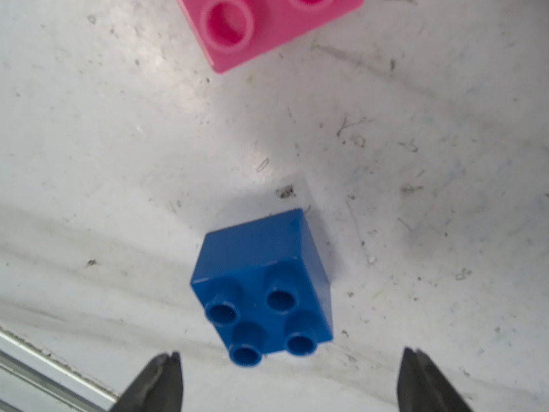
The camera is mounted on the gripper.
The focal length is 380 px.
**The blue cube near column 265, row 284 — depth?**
3.9 inches

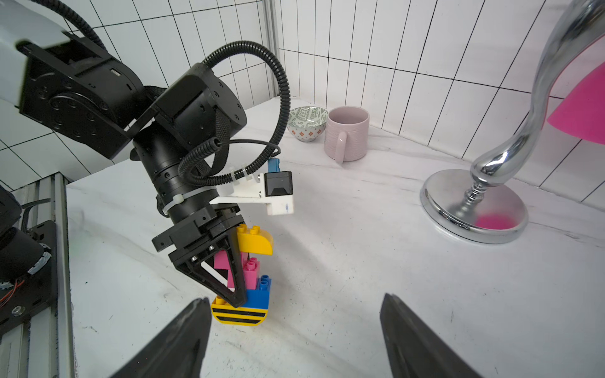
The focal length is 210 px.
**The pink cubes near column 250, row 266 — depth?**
9.5 inches

